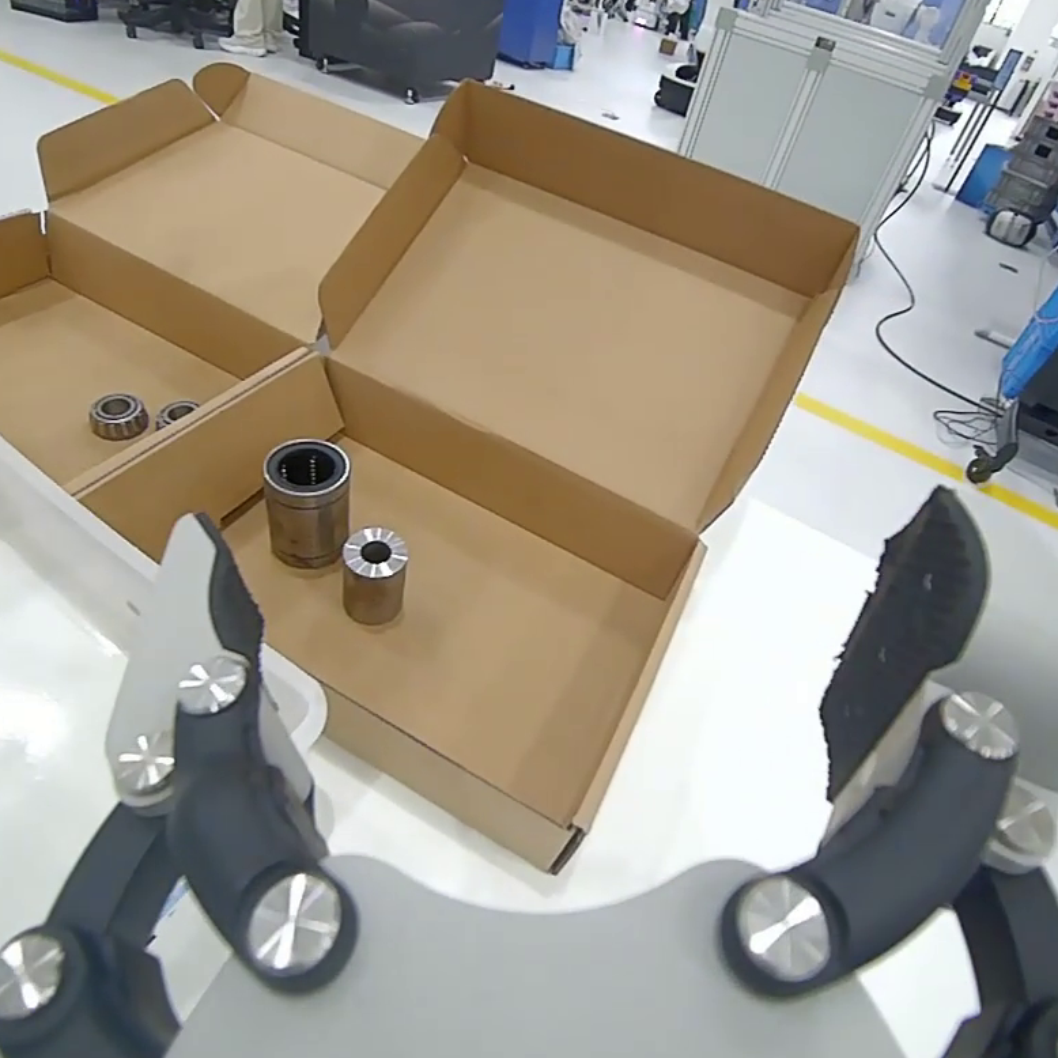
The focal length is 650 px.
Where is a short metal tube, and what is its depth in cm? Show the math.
Location: (309, 469)
Opposite edges: (307, 439), (307, 567)
Size in pixels = 567 - 439 = 128 px
Physical size ≈ 8.3 cm
Depth = focal length · physical size / size in pixels = 650 · 8.3 / 128 = 42.1 cm
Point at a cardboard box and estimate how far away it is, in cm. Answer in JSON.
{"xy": [574, 325], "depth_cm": 48.4}
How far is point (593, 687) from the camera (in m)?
0.411
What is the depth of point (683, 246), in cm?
50.2
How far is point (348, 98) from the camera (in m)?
3.247
